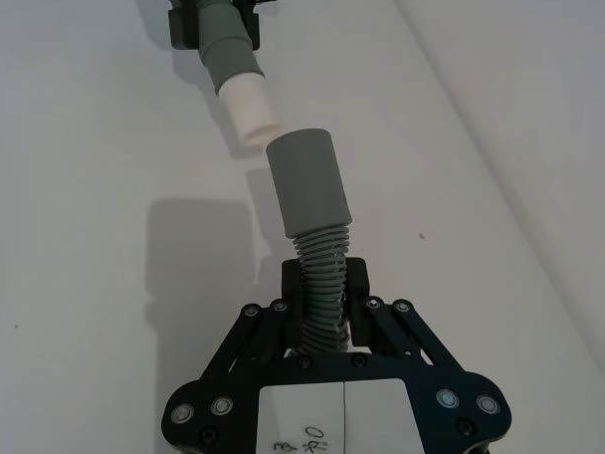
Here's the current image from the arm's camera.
The spot at (27, 96) vs the spot at (357, 30): is the first one nearer the camera? (yes/no) -> Yes
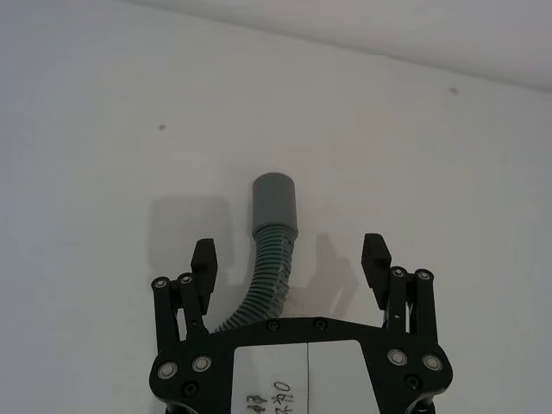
The spot at (236, 152) vs the spot at (61, 67): is the first one nearer the camera? (yes/no) -> Yes
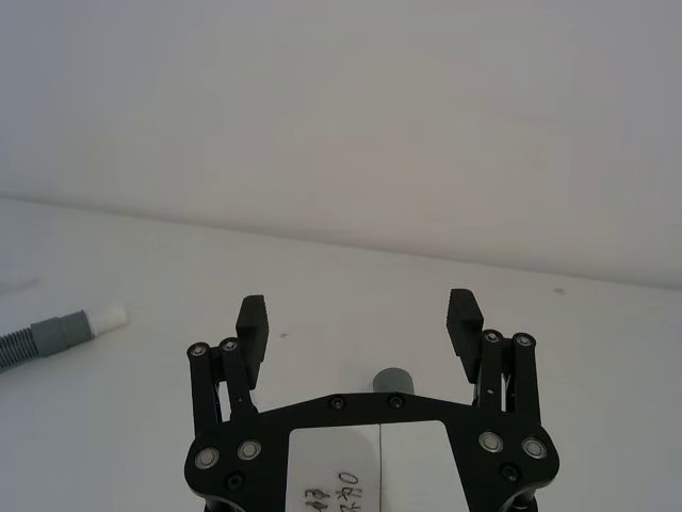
The spot at (59, 82) vs the spot at (398, 301): is the first one nearer the camera? (yes/no) -> No
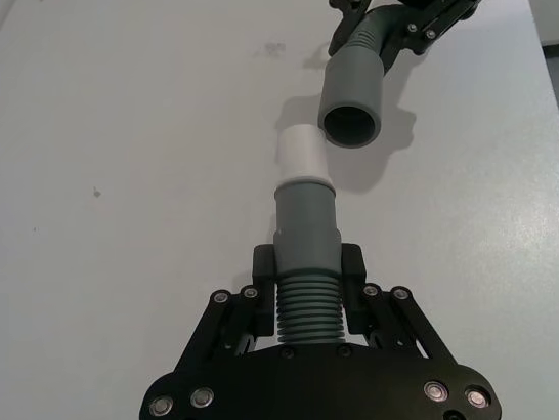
The spot at (158, 225) vs the spot at (221, 83): is the first one nearer the camera? (yes/no) -> Yes
